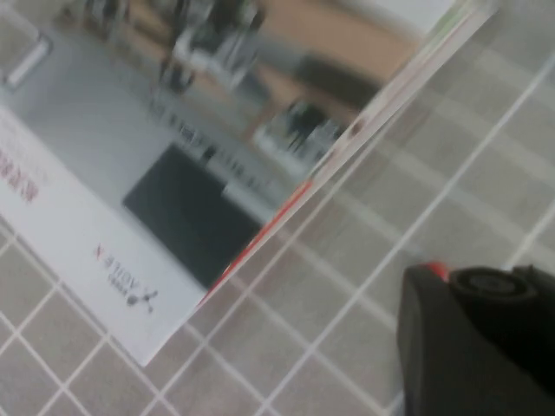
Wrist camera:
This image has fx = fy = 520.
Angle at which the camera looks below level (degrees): 70
